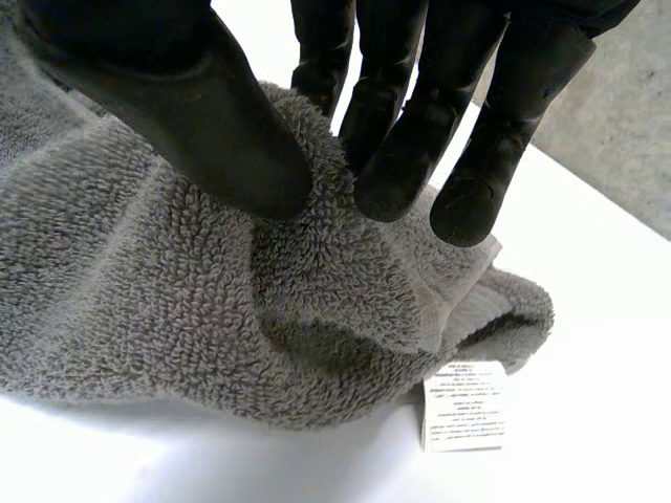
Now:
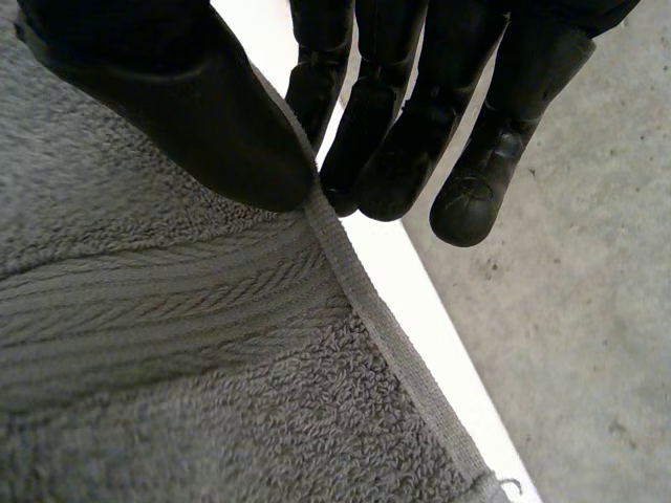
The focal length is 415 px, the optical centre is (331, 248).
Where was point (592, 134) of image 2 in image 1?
out of view
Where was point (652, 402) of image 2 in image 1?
out of view
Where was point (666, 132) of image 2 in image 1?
out of view
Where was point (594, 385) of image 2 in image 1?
out of view
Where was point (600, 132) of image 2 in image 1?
out of view
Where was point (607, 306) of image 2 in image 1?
out of view
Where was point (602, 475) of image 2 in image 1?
out of view
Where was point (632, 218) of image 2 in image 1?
out of view
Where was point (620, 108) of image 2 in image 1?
out of view
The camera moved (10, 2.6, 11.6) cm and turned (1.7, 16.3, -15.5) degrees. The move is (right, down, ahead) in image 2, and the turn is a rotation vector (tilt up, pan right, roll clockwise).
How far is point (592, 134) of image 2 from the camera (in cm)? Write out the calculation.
Match in image 1: out of view, so can't triangulate
Depth ≈ 45.9 cm
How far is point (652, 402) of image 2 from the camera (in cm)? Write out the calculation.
Match in image 1: out of view, so can't triangulate
Depth ≈ 43.1 cm
